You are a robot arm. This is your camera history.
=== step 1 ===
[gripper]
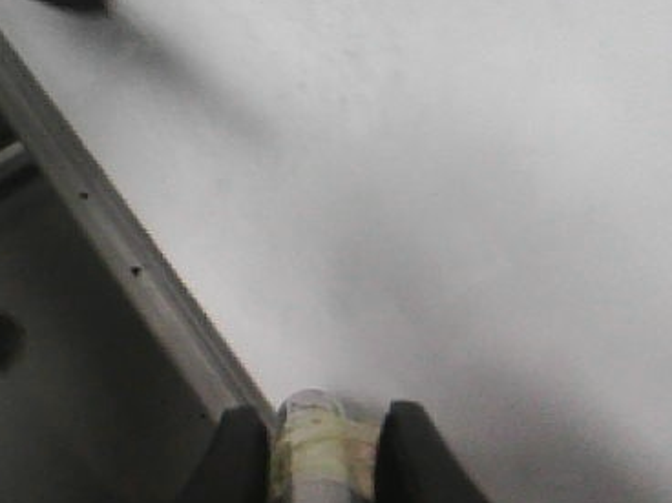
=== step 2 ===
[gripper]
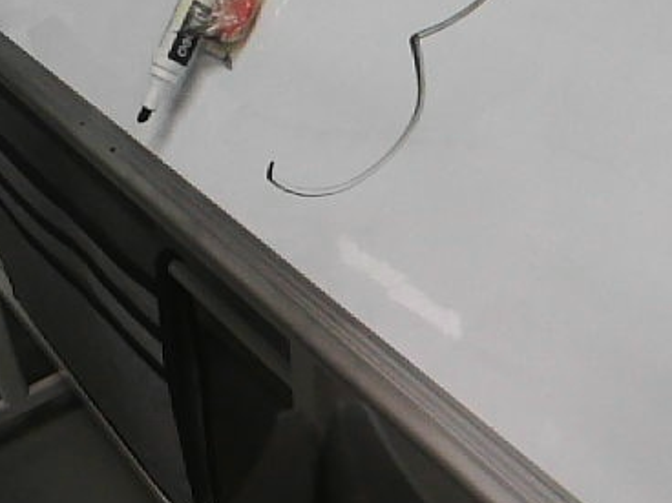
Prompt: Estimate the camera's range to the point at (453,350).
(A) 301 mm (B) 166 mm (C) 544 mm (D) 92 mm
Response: A

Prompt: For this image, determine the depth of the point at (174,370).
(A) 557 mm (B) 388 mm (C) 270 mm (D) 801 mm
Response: A

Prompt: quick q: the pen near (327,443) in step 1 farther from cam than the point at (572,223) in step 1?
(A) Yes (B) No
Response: B

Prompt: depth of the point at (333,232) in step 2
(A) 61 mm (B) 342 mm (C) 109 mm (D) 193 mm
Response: B

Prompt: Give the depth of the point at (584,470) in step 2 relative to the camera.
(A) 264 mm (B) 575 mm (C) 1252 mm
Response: A

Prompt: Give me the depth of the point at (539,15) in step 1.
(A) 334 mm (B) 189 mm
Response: B

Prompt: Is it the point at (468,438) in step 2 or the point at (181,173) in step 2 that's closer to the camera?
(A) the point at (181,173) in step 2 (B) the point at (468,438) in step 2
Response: B

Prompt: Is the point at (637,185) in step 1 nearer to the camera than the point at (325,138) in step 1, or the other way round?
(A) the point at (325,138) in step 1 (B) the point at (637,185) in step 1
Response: B

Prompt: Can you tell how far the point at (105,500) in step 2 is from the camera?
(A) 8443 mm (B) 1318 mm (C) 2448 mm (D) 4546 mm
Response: B

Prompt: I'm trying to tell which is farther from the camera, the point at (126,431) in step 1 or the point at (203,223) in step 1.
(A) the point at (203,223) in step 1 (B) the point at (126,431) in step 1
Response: B

